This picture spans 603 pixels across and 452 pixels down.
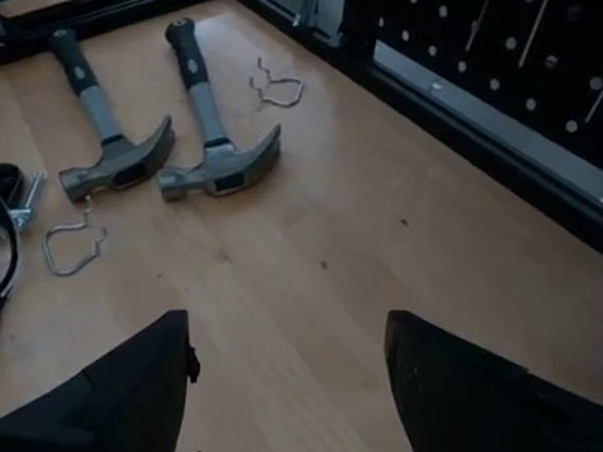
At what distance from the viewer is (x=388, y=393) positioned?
27.4 cm

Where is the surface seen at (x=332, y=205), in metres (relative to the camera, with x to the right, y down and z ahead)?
(0.022, -0.016, 0.375)

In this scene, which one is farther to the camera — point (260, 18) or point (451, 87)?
point (260, 18)

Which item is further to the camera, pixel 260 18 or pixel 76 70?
pixel 260 18

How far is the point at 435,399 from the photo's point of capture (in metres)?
0.085

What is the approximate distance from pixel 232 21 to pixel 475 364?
584mm

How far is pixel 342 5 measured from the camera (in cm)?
50.4

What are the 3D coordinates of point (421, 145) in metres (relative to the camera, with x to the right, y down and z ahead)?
(0.099, -0.068, 0.428)

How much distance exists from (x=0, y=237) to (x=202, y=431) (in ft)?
0.725

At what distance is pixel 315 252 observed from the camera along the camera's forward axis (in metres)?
0.343

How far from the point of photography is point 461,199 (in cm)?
38.5

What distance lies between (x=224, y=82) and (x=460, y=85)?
222mm

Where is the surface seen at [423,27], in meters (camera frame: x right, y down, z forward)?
(0.099, -0.165, 0.424)

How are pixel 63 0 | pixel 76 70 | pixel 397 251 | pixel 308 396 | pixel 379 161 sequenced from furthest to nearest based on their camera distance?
1. pixel 63 0
2. pixel 76 70
3. pixel 379 161
4. pixel 397 251
5. pixel 308 396

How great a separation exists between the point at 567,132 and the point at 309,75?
9.54 inches

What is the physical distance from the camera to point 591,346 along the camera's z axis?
0.989 feet

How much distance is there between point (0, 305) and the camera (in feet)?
0.975

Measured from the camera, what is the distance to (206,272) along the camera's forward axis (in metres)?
0.326

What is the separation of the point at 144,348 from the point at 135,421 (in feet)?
0.053

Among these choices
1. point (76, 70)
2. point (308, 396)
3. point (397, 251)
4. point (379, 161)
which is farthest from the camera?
point (76, 70)

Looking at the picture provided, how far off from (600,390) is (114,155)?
1.182 ft

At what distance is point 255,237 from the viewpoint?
0.350 m
